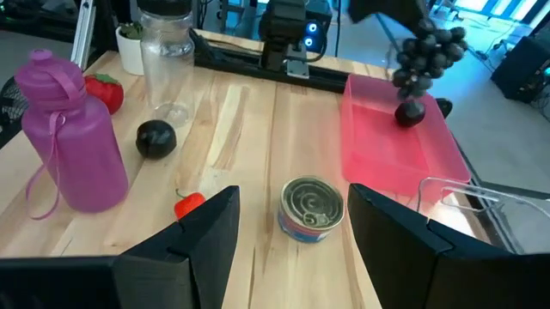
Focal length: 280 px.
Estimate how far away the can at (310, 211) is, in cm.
37.0
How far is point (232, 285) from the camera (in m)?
0.315
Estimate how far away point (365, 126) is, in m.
0.578
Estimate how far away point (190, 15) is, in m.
0.370
